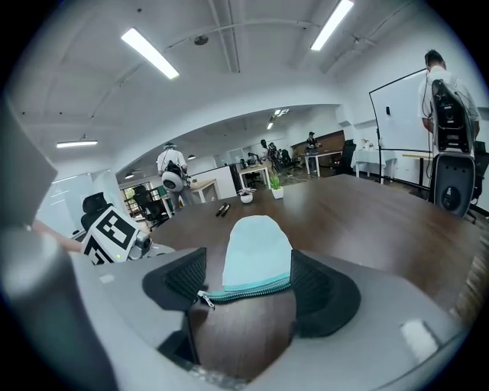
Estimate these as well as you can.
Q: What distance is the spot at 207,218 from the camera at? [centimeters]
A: roughly 52.8 cm
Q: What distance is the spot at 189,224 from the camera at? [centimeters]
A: roughly 50.1 cm
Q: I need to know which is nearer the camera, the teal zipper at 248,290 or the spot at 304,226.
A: the teal zipper at 248,290
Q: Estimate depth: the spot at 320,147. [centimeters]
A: roughly 376.4 cm
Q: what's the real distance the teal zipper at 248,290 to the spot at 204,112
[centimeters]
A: roughly 334.0 cm
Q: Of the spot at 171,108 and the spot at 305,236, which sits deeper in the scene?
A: the spot at 171,108
